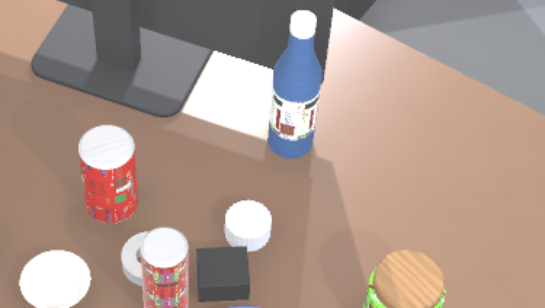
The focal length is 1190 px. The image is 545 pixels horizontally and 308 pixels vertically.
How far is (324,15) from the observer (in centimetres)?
144.4

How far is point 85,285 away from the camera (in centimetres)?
140.9

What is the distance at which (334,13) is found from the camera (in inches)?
67.67

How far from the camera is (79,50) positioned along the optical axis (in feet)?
5.373

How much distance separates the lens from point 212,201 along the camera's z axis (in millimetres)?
1511

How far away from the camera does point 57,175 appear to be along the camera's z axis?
4.993 ft
